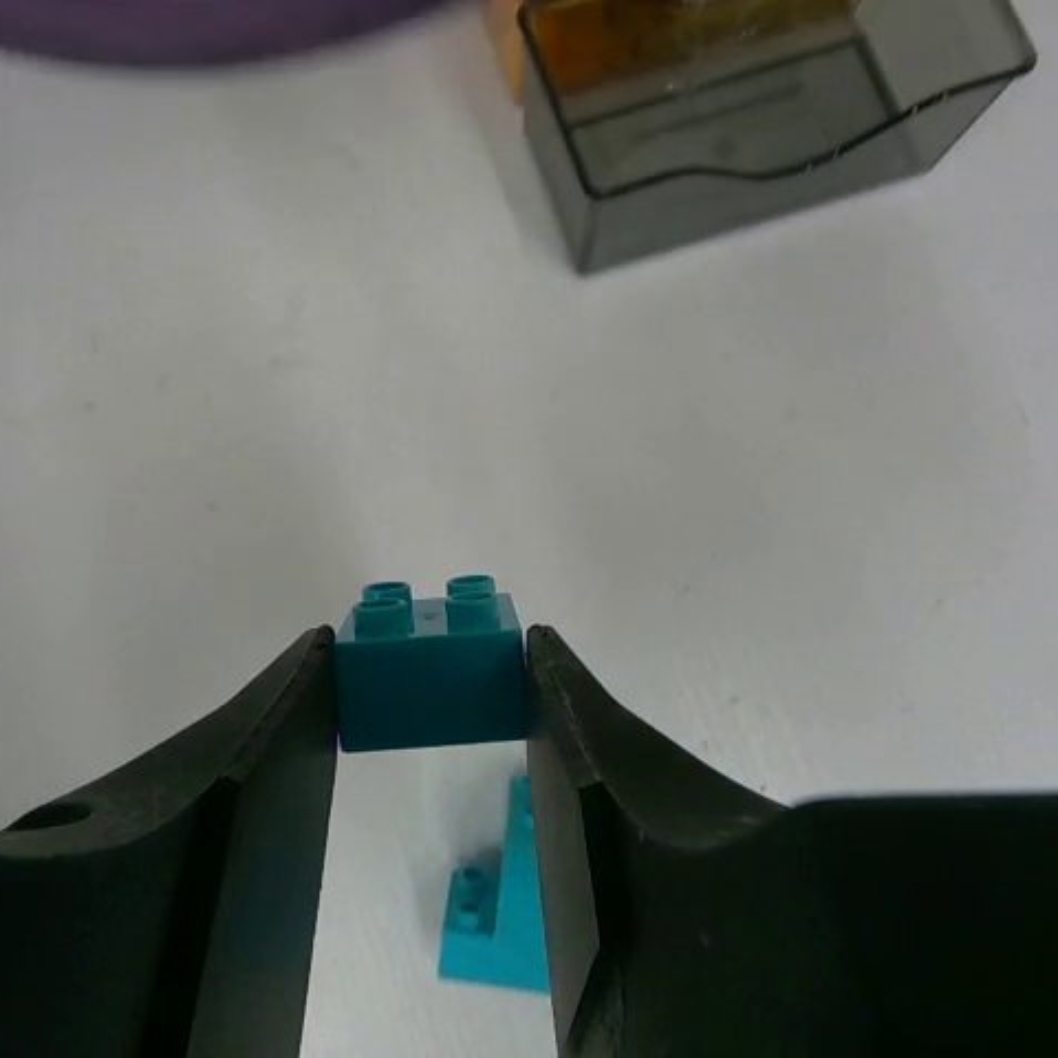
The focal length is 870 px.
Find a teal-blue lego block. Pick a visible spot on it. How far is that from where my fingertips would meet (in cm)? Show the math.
Where the fingertips would meet: at (434, 648), depth ≈ 14.9 cm
Teal-blue lego block: at (428, 671), depth ≈ 14.2 cm
Forward = object depth - fingertip depth = 14.2 - 14.9 = -0.7 cm
Right of the fingertips ≈ -0.1 cm
Down from the fingertips ≈ 0.3 cm
Distance = sqrt(forward^2 + right^2 + down^2) = sqrt((-0.7)^2 + (-0.1)^2 + 0.3^2) = 0.8 cm
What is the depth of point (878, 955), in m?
0.03
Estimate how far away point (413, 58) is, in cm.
37.0
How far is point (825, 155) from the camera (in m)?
0.31
